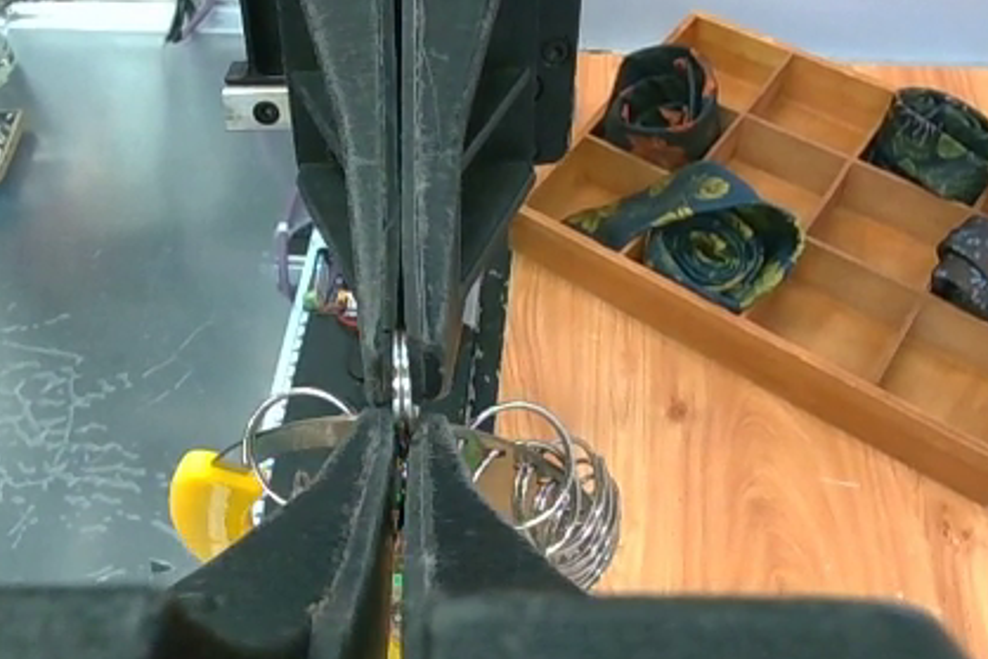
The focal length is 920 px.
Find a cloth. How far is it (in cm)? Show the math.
Location: (717, 239)
Edges: (664, 273), (720, 166)
Size in pixels = √((720 - 664)² + (273 - 166)²) = 121 px
Real size ≈ 7.9 cm
Depth = focal length × real size / size in pixels = 920 × 7.9 / 121 = 60.1 cm
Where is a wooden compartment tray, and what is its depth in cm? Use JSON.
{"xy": [854, 338], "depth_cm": 60.4}
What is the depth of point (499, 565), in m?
0.085
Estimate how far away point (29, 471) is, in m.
0.585
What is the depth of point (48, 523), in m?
0.563
